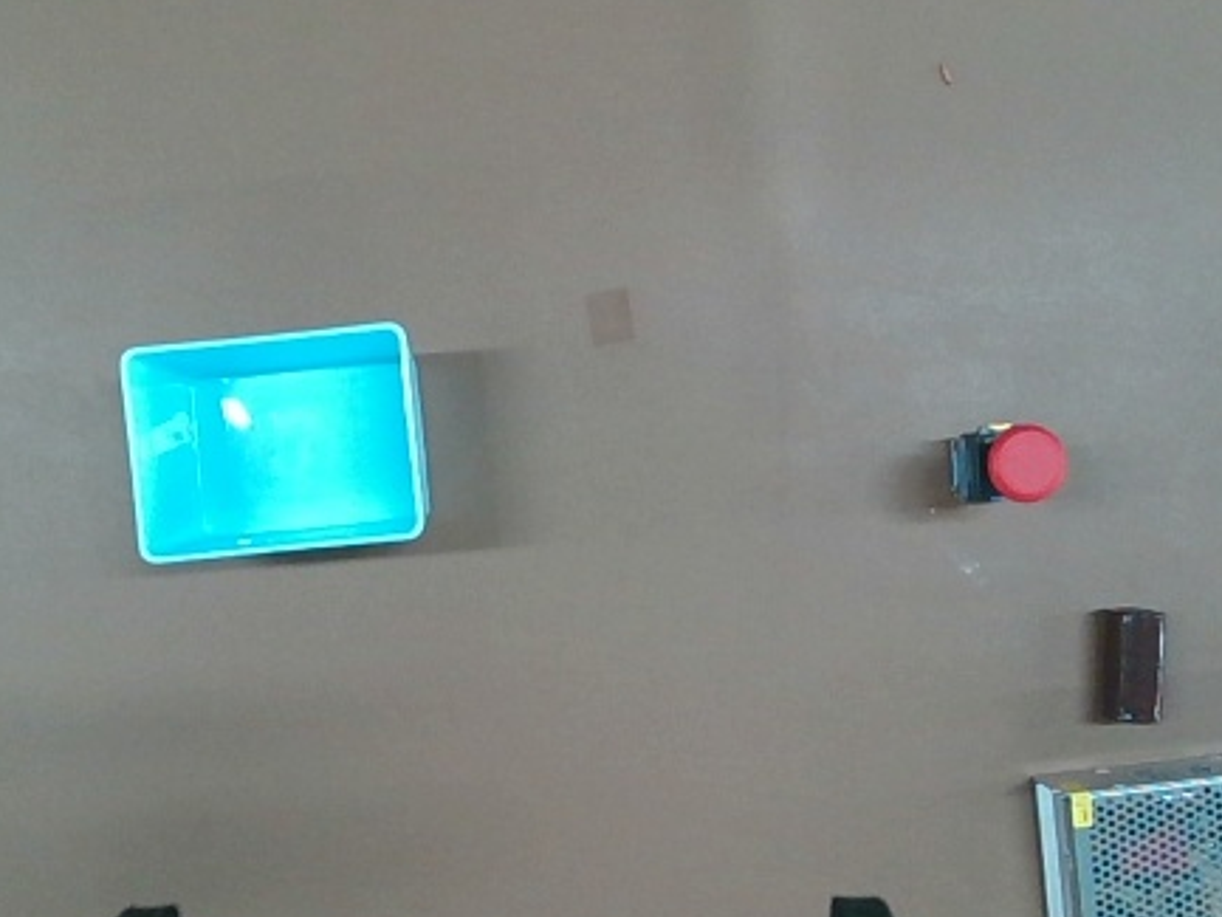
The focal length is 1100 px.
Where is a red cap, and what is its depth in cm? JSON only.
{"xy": [1028, 458], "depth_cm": 54.2}
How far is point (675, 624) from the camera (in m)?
0.615
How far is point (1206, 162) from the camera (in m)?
0.607
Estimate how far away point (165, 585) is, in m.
0.615
